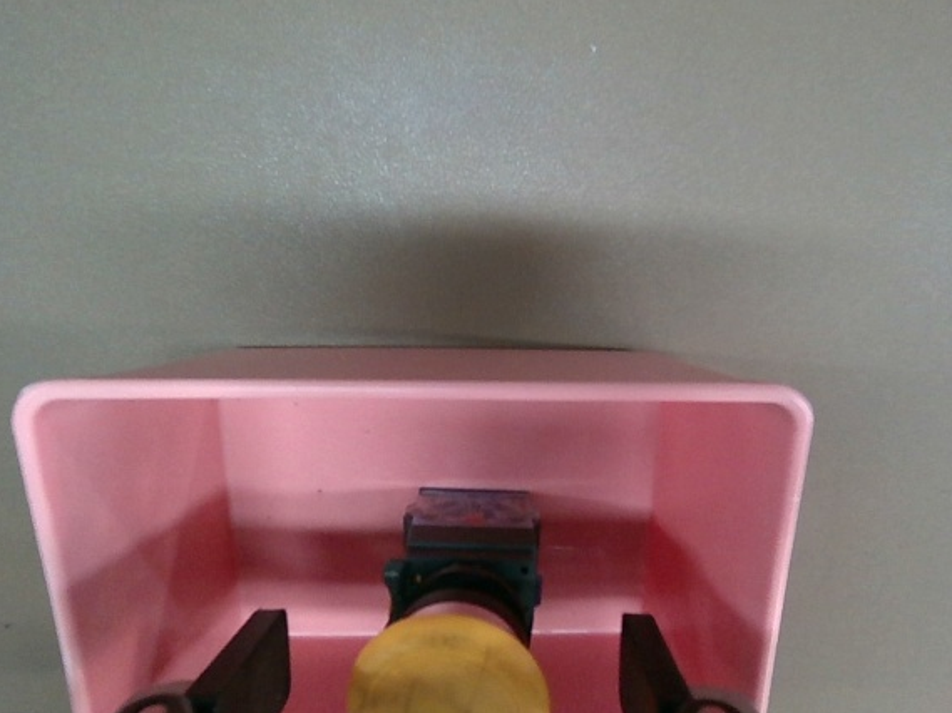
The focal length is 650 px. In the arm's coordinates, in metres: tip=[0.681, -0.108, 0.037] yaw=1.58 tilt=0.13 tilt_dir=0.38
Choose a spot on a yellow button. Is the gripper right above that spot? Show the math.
Yellow button: pixel (449, 708)
Spot straight below the gripper: (460, 636)
Error right in the image ≈ -0.002 m
Error up in the image ≈ 0.013 m (measured in the arm's xy plane; from this camera angle, the point appears below the landing spot)
Image right, in the arm's axes = (cos(yaw), sin(yaw)) = (cos(1.58), sin(1.58)) = (-0.009, 1.000)
Image up, in the arm's axes = (-sin(yaw), cos(yaw)) = (-1.000, -0.009)
Move = error right × image right + error up × image up = -0.002 × (-0.009, 1.000) + 0.013 × (-1.000, -0.009) = (-0.013, -0.002) m
New position = tip + move = (0.681, -0.108) + (-0.013, -0.002) = (0.668, -0.110) m
Length of the move = √((-0.013)² + (-0.002)²) = 0.013 m
Lined up (within 0.02 m)? 0.013 < 0.02, so yes
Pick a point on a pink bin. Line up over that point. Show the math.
Pink bin: pixel (114, 497)
Spot straight below the gripper: (460, 636)
Error right in the image ≈ -0.071 m
Error up in the image ≈ 0.047 m
Image right, in the arm's axes = (cos(yaw), sin(yaw)) = (cos(1.58), sin(1.58)) = (-0.009, 1.000)
Image up, in the arm's axes = (-sin(yaw), cos(yaw)) = (-1.000, -0.009)
Move = error right × image right + error up × image up = -0.071 × (-0.009, 1.000) + 0.047 × (-1.000, -0.009) = (-0.046, -0.071) m
New position = tip + move = (0.681, -0.108) + (-0.046, -0.071) = (0.635, -0.179) m
Length of the move = √((-0.046)² + (-0.071)²) = 0.085 m
Lined up before moving (within 0.02 m)? 0.085 ≥ 0.02, so no
